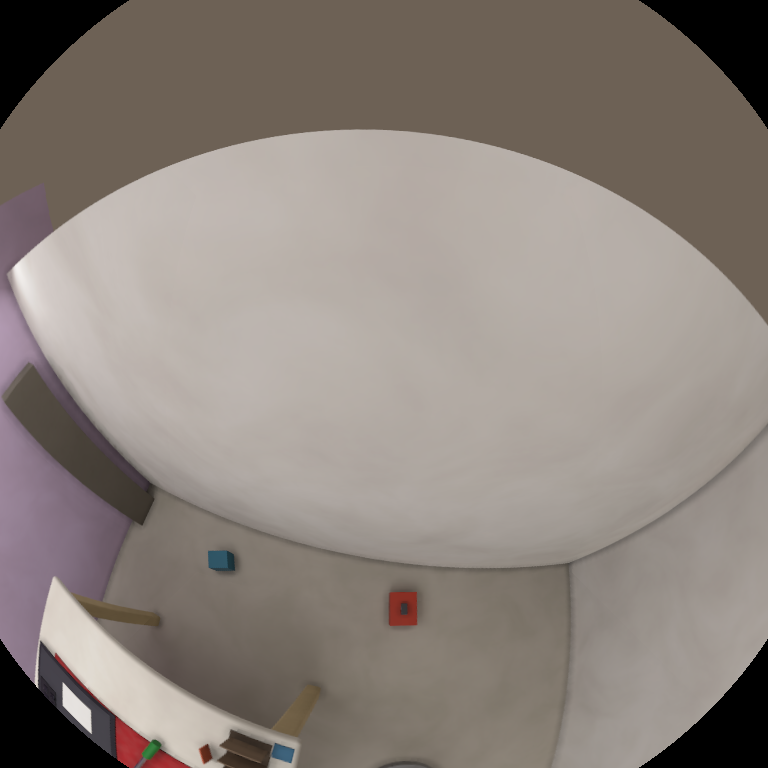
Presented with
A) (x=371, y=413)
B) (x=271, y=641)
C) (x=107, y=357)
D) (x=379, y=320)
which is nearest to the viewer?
(x=379, y=320)

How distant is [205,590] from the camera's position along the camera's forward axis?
99.5 centimetres

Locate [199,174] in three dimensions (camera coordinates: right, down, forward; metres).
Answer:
(-0.197, -0.224, 0.190)

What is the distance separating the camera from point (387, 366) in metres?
0.344

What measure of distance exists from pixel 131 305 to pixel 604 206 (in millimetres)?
661

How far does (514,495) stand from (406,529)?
1.295 feet

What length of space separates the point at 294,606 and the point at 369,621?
0.386m

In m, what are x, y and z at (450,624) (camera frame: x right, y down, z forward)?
(0.340, 1.231, 1.018)

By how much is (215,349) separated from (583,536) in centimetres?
131.6

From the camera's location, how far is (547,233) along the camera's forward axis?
0.655 feet

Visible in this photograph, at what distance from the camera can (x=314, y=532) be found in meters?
1.032

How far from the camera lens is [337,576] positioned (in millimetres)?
1193

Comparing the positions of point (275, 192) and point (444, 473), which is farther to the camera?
point (444, 473)

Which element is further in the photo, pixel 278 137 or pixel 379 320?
pixel 379 320

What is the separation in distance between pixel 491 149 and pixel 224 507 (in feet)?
4.971

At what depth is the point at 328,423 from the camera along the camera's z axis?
44.7cm

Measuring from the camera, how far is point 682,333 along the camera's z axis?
0.215m

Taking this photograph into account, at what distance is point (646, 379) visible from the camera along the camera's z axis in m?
0.279

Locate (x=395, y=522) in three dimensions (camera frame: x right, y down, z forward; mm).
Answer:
(34, 413, 758)

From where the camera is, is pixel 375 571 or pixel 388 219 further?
pixel 375 571

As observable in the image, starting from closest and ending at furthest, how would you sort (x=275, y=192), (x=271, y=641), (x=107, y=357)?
1. (x=275, y=192)
2. (x=107, y=357)
3. (x=271, y=641)

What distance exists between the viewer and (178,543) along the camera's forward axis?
3.760 ft

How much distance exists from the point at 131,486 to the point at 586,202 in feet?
6.886
